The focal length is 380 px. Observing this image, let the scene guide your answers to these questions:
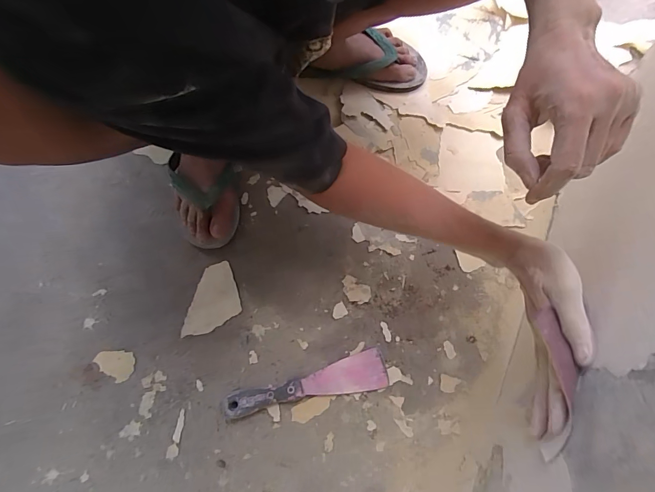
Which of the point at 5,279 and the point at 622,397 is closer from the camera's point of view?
the point at 622,397

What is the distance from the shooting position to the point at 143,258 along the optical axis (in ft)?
1.835

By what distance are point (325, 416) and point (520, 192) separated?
42.3 centimetres

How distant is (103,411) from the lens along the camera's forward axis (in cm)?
48.4

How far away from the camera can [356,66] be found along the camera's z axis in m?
0.628

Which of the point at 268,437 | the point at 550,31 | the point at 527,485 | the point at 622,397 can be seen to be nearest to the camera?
the point at 622,397

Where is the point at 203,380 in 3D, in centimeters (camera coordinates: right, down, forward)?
(-15.9, 17.3, 49.4)

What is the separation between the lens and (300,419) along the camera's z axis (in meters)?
0.470

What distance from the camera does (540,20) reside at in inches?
11.19

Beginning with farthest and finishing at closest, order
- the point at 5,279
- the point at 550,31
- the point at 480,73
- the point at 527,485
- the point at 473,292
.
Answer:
1. the point at 480,73
2. the point at 5,279
3. the point at 473,292
4. the point at 527,485
5. the point at 550,31

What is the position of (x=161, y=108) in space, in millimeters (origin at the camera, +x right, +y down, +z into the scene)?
(-89, -73, 206)

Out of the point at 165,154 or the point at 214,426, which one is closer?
the point at 214,426

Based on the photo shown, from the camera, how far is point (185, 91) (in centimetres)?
20.2

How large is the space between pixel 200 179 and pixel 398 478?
461 millimetres

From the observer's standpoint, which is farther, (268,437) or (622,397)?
(268,437)

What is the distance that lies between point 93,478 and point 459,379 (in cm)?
45.9

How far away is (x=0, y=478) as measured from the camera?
47.9 cm

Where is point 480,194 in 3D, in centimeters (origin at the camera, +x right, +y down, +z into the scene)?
(23.0, -7.6, 56.2)

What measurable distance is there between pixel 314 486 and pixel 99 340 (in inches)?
13.39

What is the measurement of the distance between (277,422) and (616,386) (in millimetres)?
358

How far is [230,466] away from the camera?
0.457 metres

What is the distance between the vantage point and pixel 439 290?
514 millimetres

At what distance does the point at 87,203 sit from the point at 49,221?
61mm
